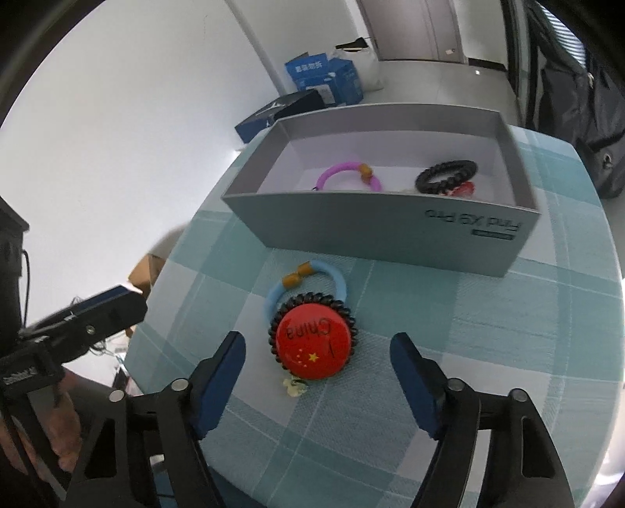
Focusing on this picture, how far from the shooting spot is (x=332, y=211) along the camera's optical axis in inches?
4.87

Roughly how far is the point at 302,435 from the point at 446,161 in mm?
220

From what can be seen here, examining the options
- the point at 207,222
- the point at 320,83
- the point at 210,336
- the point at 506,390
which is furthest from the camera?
the point at 320,83

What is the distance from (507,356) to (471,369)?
2.4cm

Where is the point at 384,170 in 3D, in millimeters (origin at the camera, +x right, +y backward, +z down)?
(55, -189, -86)

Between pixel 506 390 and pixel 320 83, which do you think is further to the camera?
pixel 320 83

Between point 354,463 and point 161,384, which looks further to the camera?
point 161,384

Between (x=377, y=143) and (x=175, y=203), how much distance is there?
920 mm

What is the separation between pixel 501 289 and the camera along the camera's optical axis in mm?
117

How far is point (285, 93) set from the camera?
42.00 inches

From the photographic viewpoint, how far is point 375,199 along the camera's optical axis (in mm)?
105

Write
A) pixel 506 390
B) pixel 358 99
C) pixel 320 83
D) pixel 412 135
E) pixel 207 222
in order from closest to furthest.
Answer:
1. pixel 506 390
2. pixel 412 135
3. pixel 207 222
4. pixel 320 83
5. pixel 358 99

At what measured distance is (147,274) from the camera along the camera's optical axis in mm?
715

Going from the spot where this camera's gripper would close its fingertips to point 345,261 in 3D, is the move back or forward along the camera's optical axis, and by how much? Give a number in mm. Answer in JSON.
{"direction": "forward", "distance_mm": 36}

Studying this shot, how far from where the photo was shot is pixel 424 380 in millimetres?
72

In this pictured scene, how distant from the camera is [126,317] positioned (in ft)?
0.326

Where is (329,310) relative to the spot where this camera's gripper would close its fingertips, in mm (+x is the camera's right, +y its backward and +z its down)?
(4, 0, -15)

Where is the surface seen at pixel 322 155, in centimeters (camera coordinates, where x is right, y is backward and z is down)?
(0.2, -20.3, -10.5)

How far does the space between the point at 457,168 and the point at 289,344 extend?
0.176 m

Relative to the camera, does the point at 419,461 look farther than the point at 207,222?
No

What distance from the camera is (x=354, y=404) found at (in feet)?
0.393

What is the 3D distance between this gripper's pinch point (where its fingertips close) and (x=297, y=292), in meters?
0.047

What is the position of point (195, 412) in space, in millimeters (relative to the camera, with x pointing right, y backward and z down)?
(-39, -60, 45)

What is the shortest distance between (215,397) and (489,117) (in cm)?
21.9

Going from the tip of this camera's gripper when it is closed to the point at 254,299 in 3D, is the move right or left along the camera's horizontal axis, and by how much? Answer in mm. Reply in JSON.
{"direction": "left", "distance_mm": 50}

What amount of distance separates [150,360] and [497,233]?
0.951 ft

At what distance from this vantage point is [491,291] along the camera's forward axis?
0.119 meters
